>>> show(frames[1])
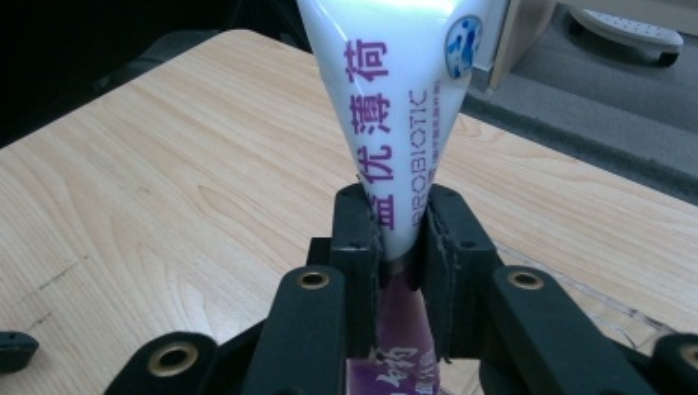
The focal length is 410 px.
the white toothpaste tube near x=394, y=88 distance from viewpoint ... 7.1 centimeters.
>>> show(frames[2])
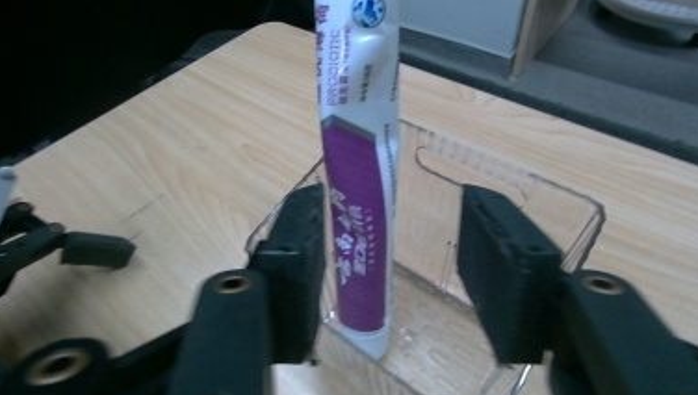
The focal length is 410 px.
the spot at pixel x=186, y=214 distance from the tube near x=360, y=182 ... 20.1 centimeters.
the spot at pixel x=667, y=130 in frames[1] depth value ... 116.4 centimeters.
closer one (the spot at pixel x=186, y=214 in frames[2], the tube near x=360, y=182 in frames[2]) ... The tube near x=360, y=182 in frames[2].
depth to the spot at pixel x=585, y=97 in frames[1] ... 127.9 centimeters.
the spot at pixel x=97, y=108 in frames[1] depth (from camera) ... 35.3 centimeters.
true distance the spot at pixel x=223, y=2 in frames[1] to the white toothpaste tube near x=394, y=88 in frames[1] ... 160.8 centimeters.
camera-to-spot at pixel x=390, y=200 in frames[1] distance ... 8.5 centimeters.
